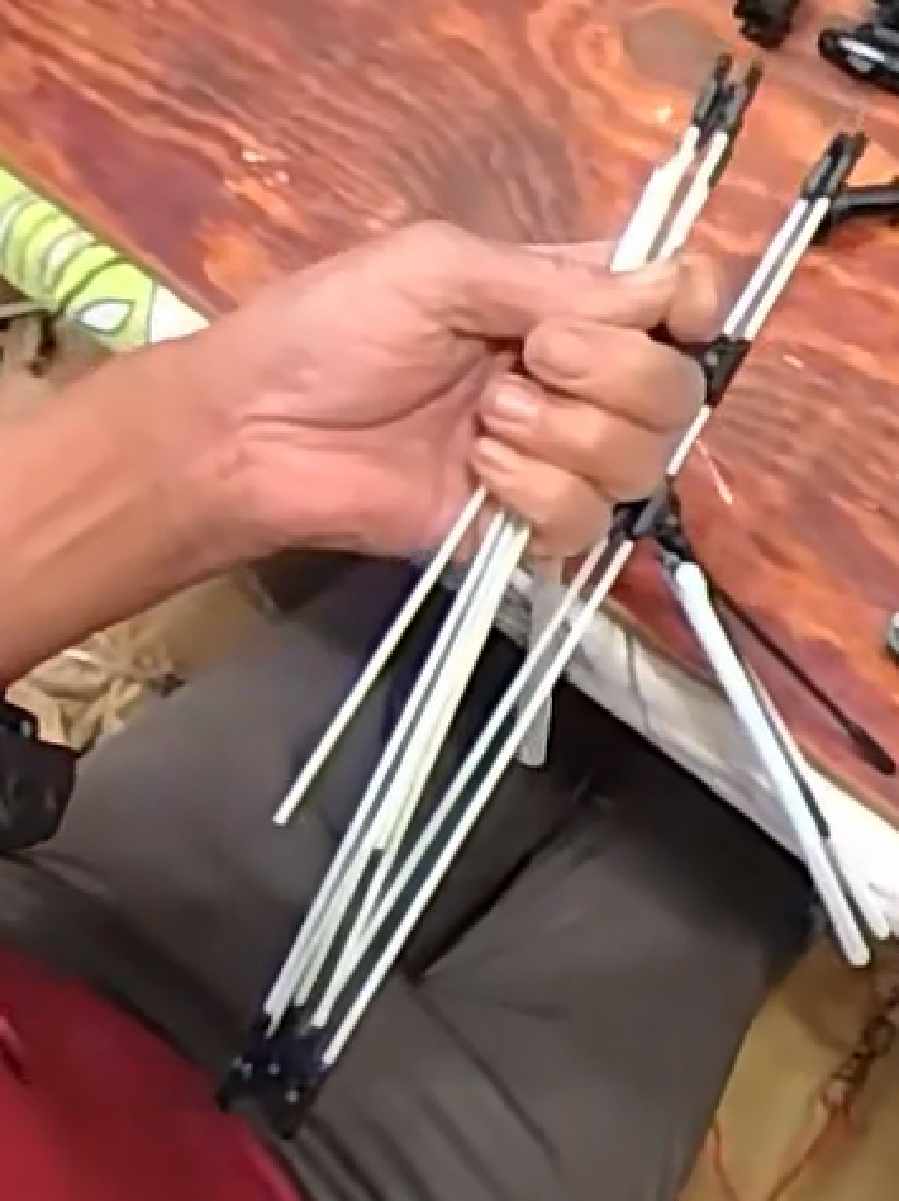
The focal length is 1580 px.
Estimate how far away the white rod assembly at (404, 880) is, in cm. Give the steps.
Edge pixels: (837, 135), (261, 1112)
Actual size ≈ 30.0 cm
Size in pixels = √((837 − 261)² + (1112 − 135)²) = 1134 px
Distance = focal length × actual size ÷ size in pixels = 1580 × 30.0 ÷ 1134 = 41.8 cm
